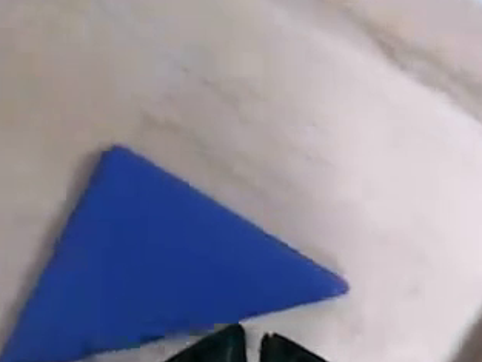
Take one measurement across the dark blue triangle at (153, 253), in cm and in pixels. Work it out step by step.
True span ≈ 3.4 cm
Edges: (129, 149), (172, 334)
Span in the image = √((172 - 129)² + (334 - 149)²) = 190 px
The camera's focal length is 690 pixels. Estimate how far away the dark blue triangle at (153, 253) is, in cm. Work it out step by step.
Distance = focal length · true span / span in the image = 690 · 3.4 / 190 = 12.3 cm
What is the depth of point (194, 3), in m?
0.114
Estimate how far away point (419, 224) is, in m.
0.120
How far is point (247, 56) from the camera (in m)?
0.116
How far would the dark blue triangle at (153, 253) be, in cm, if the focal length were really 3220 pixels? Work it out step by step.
Distance = focal length · true span / span in the image = 3220 · 3.4 / 190 = 57.6 cm
